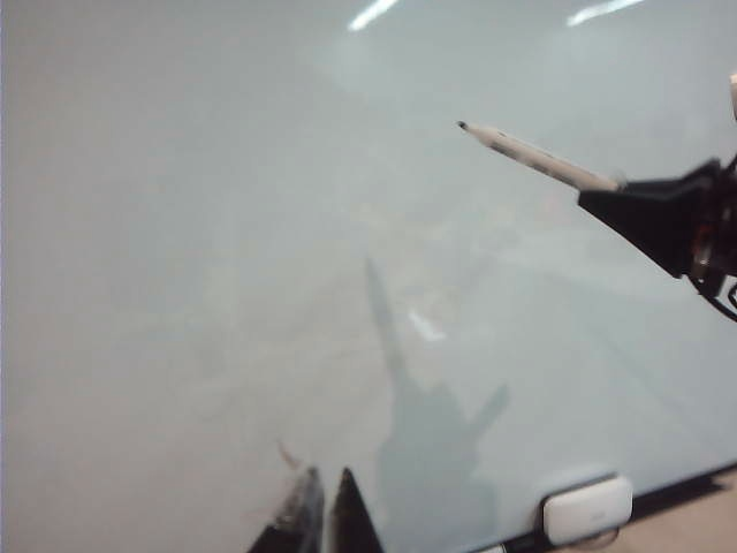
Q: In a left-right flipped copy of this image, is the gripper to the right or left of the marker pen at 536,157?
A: right
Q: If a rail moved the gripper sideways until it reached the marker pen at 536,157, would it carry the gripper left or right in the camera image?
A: right
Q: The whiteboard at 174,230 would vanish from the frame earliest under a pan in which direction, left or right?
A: right
